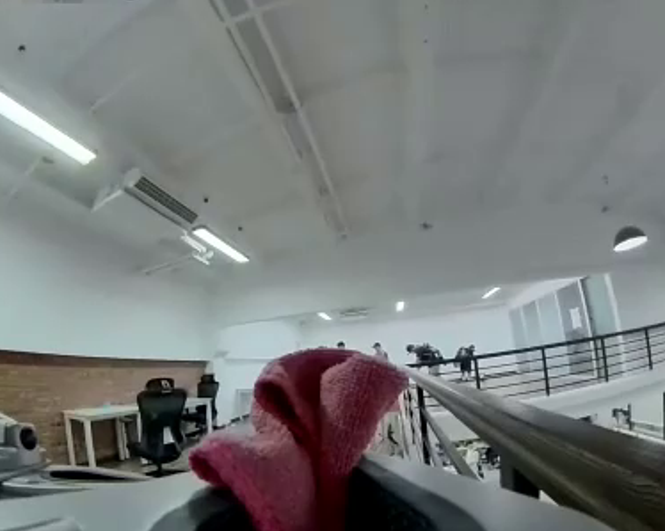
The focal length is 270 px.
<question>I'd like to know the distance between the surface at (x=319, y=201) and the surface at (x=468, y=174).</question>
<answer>1.98 meters</answer>
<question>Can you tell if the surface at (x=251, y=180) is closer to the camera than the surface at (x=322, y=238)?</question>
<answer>yes</answer>
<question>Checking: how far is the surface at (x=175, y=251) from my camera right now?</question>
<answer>3.76 meters</answer>
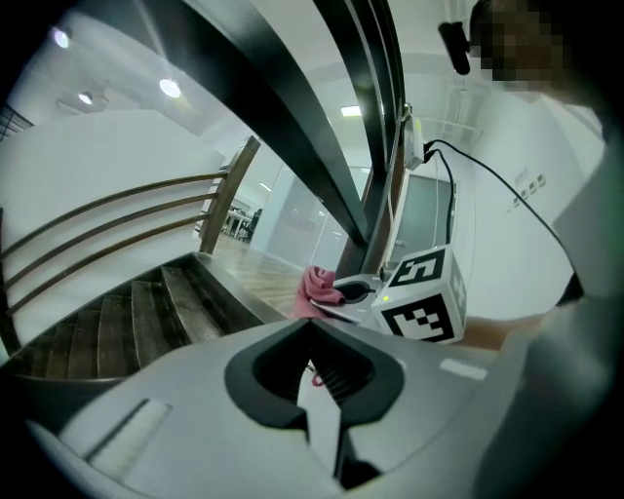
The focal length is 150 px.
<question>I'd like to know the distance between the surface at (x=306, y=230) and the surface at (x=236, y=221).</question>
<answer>2.87 meters</answer>
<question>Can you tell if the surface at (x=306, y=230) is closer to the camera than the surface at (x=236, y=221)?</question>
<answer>yes</answer>
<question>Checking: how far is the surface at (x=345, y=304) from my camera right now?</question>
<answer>0.18 meters</answer>
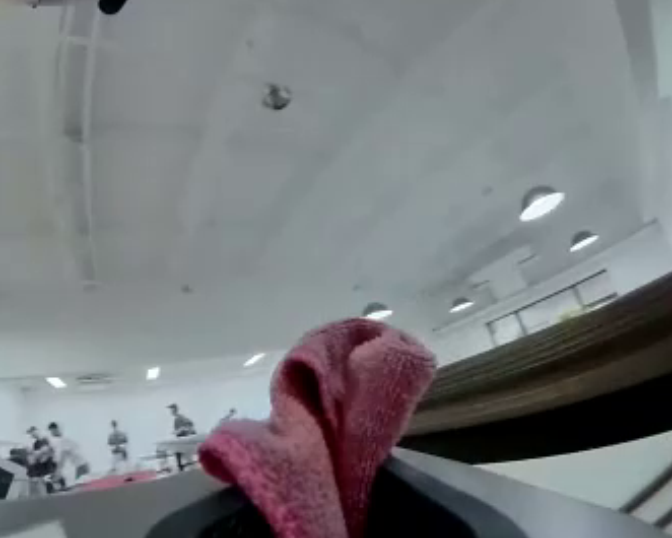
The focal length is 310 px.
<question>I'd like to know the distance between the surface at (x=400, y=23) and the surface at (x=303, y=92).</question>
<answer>0.97 meters</answer>
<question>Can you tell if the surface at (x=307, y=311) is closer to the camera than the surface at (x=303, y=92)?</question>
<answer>no</answer>
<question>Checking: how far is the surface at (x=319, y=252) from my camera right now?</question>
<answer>4.83 meters</answer>
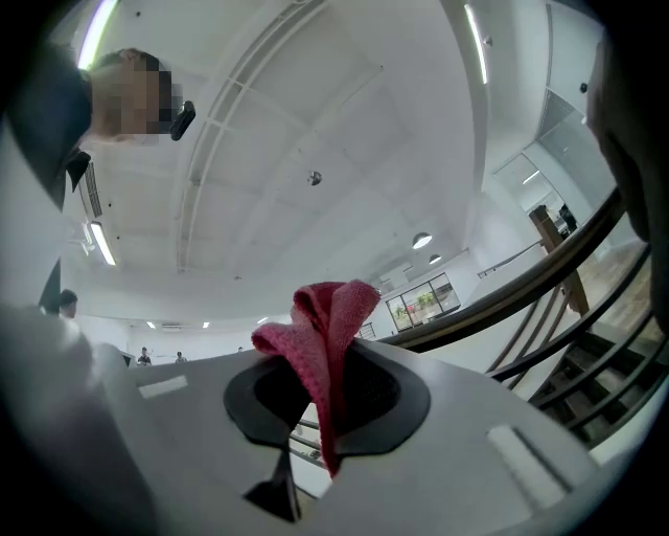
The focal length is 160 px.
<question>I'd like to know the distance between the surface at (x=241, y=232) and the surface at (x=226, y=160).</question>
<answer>1.54 meters</answer>
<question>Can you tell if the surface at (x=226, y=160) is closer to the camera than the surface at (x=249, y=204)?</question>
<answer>yes</answer>
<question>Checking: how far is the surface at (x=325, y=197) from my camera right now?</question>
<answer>2.90 meters</answer>
